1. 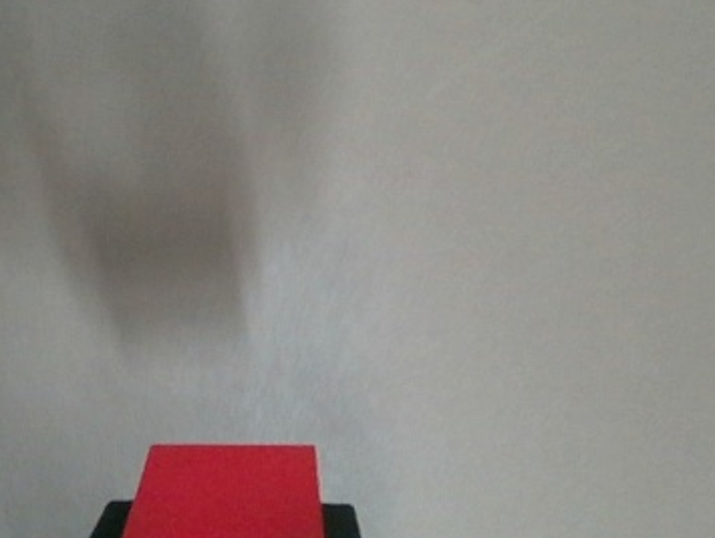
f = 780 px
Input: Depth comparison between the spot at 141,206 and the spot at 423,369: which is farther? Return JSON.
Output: {"estimate": "spot at 423,369"}
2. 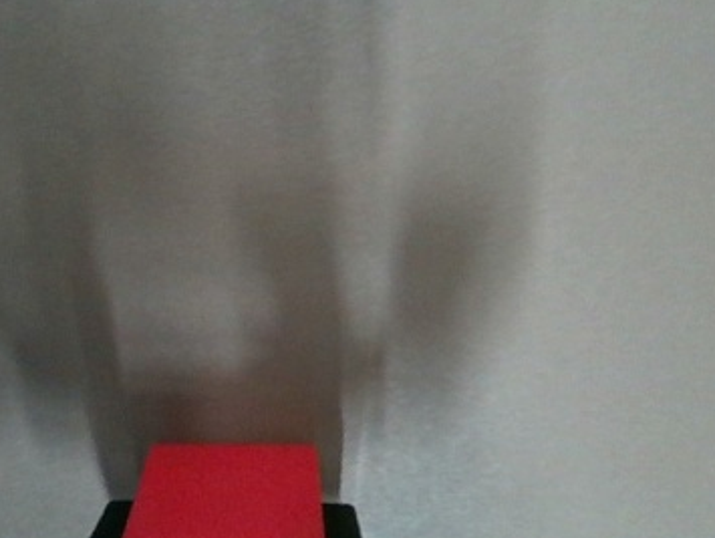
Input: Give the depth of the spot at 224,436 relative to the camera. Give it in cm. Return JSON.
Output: {"estimate_cm": 16.0}
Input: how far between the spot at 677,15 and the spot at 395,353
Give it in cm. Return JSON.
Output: {"estimate_cm": 7.8}
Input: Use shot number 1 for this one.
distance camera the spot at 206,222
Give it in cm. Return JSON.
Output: {"estimate_cm": 20.2}
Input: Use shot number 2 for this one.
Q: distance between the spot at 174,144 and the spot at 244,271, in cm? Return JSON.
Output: {"estimate_cm": 2.7}
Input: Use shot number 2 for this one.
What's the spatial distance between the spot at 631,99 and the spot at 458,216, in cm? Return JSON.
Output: {"estimate_cm": 3.6}
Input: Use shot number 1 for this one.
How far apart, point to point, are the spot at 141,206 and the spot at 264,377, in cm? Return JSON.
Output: {"estimate_cm": 5.9}
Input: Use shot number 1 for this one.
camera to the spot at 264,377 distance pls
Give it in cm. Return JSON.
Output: {"estimate_cm": 21.9}
